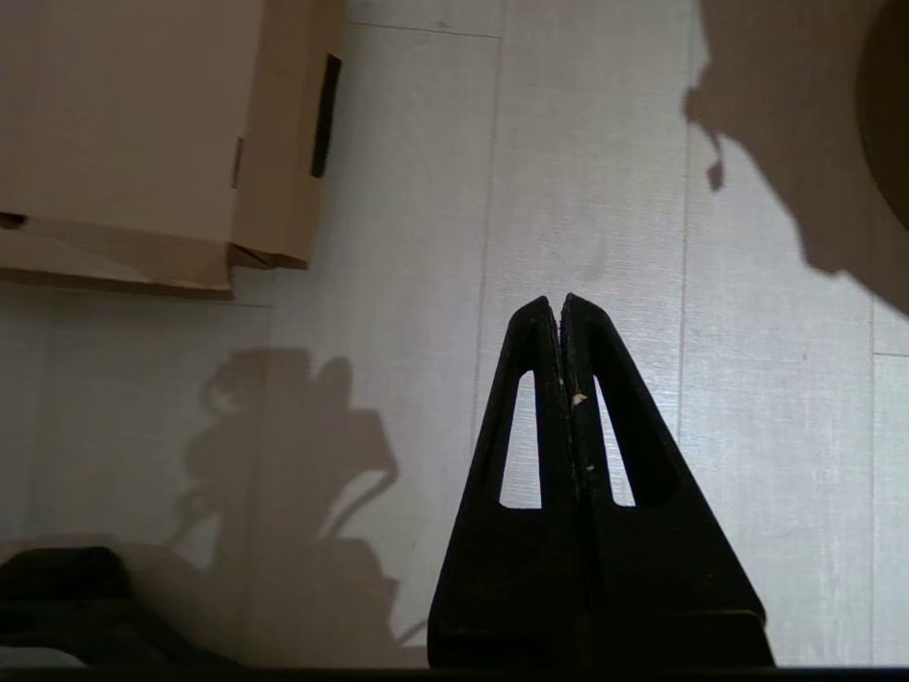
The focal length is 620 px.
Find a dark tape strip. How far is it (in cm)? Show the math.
Location: (325, 115)
Endpoints: (316, 178), (334, 55)
Size in pixels = √((334 - 316)² + (178 - 55)²) = 124 px
True size ≈ 11.7 cm
Depth = focal length · true size / size in pixels = 620 · 11.7 / 124 = 58.5 cm
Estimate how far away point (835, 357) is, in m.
0.654
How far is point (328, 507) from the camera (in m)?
0.603
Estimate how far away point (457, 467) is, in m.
0.618
